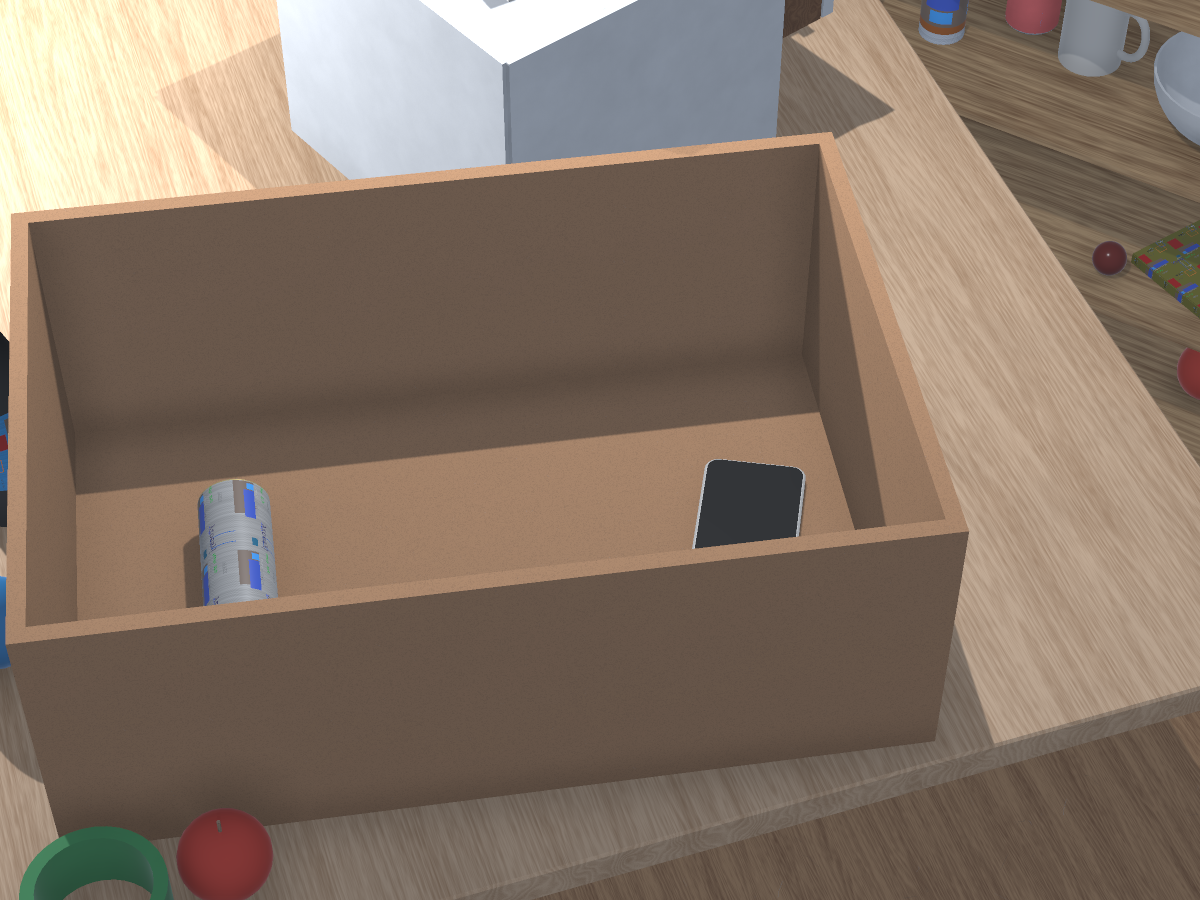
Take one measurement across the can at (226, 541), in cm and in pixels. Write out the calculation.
Physical size: about 5.1 cm
Opposite edges: (200, 544), (272, 538)
Size in pixels = sqrt((272 - 200)^2 + (544 - 538)^2) = 72 px
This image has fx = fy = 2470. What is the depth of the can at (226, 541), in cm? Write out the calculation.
Depth = focal length * physical size / size in pixels = 2470 * 5.1 / 72 = 175.0 cm
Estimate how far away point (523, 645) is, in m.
1.574
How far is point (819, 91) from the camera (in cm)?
221.6
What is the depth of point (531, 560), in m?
1.830
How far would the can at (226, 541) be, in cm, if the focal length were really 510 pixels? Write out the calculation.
Depth = focal length * physical size / size in pixels = 510 * 5.1 / 72 = 36.1 cm
